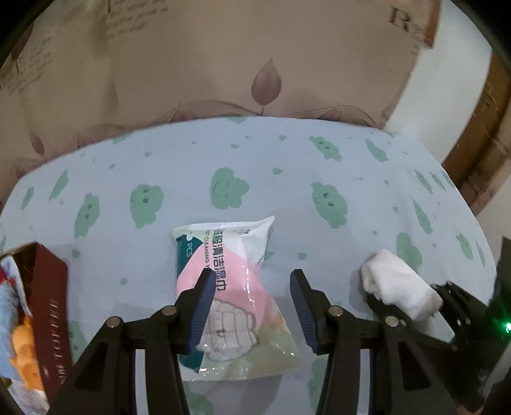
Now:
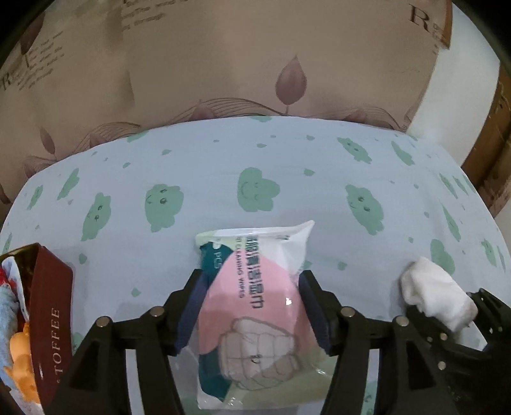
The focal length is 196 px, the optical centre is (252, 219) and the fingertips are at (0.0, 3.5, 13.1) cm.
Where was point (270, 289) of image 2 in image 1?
[232, 275]
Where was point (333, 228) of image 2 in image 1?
[296, 222]
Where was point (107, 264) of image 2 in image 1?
[99, 258]
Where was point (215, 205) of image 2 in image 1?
[190, 203]
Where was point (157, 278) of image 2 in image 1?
[142, 269]
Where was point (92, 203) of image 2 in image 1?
[82, 202]
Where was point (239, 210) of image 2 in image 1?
[211, 207]
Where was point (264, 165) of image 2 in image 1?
[236, 165]
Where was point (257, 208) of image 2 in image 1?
[227, 205]
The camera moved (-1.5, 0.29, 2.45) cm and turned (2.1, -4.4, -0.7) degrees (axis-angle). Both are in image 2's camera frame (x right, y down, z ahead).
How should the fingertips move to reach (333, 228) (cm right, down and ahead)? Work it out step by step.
Match in image 1: (296, 222)
Lens distortion: too large to triangulate
Depth by eye ≈ 17.5 cm
Right of the camera ≈ 7.7 cm
Down from the camera ≈ 0.8 cm
From the fingertips = (right, down, depth) − fingertips = (7.7, 0.8, 17.5) − (0.0, 3.5, 13.1) = (7.7, -2.7, 4.4) cm
Would the fingertips close on that exact spot? no
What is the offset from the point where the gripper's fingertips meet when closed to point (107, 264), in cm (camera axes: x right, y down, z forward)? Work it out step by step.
Match in image 1: (99, 258)
Lens distortion: too large to triangulate
Depth by eye ≈ 14.4 cm
Right of the camera ≈ -13.5 cm
Down from the camera ≈ 4.2 cm
From the fingertips = (right, down, depth) − fingertips = (-13.5, 4.2, 14.4) − (0.0, 3.5, 13.1) = (-13.5, 0.7, 1.3) cm
Would the fingertips close on that exact spot? no
